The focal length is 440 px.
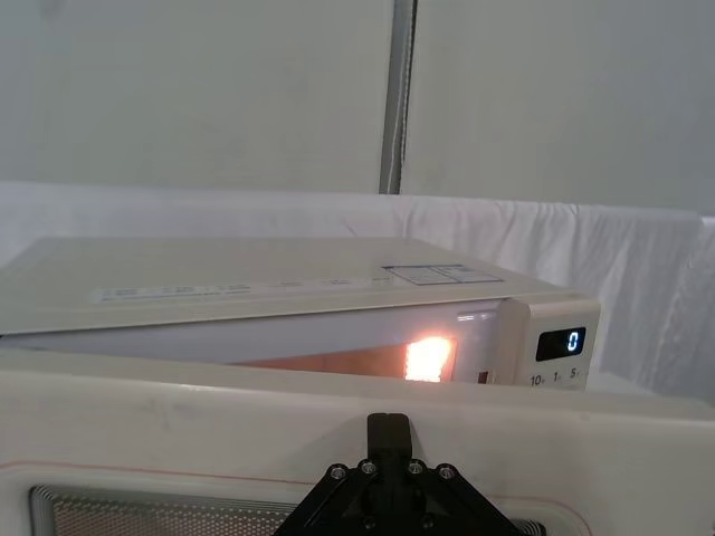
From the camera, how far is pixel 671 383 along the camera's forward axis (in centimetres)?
109.6

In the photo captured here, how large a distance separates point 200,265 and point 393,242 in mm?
278

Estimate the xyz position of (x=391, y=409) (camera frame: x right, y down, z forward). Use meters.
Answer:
(0.012, 0.054, 0.172)

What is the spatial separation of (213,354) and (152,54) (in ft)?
2.067

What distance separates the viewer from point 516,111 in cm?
94.8

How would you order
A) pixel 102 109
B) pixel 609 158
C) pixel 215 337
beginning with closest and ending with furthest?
pixel 215 337 → pixel 102 109 → pixel 609 158

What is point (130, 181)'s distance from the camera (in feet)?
2.335

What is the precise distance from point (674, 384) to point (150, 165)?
127.7cm

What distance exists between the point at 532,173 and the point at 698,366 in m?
0.683

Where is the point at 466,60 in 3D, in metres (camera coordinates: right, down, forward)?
(0.211, -0.418, 0.882)

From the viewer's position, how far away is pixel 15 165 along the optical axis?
643 millimetres

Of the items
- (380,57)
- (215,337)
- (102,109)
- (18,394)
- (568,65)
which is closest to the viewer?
(18,394)

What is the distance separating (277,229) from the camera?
1.902ft

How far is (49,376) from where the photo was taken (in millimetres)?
168

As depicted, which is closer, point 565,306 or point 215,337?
point 215,337

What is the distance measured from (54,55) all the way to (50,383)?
667mm

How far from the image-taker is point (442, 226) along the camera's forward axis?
698mm

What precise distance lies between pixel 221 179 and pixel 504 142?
0.599m

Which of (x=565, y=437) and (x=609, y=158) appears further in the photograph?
(x=609, y=158)

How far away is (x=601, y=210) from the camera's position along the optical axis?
0.856 meters

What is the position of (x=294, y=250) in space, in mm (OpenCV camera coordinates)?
(-70, -19, 466)

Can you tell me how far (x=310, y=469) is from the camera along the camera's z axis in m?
0.173

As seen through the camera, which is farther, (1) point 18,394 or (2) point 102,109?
(2) point 102,109
